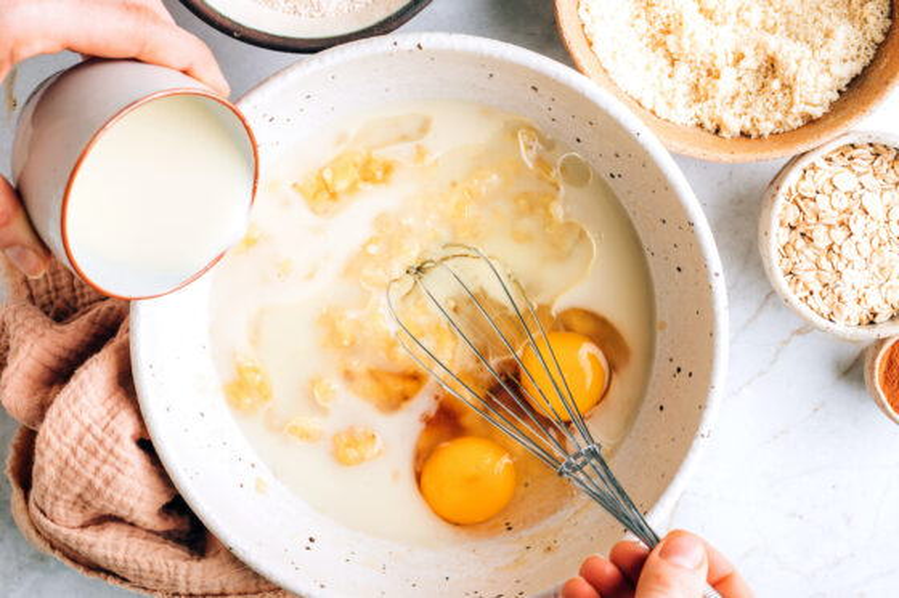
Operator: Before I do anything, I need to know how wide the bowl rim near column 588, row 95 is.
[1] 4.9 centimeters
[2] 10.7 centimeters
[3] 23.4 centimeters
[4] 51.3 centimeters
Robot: 3
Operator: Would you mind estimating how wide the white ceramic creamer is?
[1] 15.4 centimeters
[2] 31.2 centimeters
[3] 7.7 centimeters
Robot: 3
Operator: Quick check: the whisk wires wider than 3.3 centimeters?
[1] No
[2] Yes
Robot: 2
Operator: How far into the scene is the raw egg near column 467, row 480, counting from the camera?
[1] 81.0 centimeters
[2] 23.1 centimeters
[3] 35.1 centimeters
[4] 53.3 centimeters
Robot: 4
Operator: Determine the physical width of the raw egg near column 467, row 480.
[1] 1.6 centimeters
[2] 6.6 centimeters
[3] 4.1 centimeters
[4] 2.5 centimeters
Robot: 3
